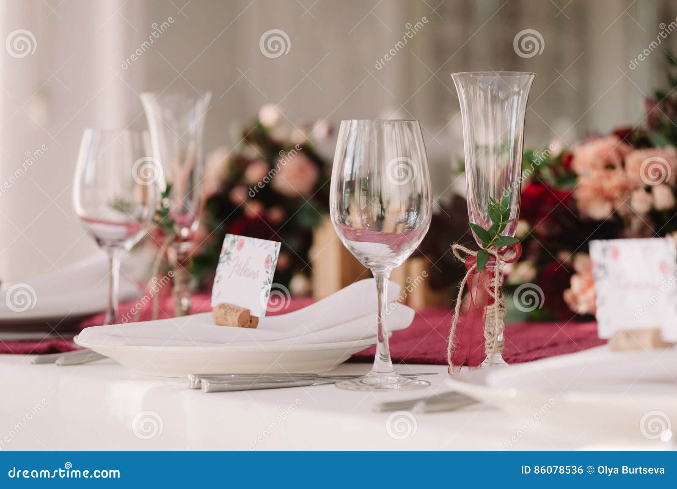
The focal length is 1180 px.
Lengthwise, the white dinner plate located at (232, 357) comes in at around 25.2cm.
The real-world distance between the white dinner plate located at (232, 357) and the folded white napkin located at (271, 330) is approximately 11.8cm.
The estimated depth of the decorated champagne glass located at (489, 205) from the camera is 96.8cm.
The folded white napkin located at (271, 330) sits 109.4cm from the camera.
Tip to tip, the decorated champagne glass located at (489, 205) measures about 24.1cm.
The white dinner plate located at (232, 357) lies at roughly 98.0cm from the camera.
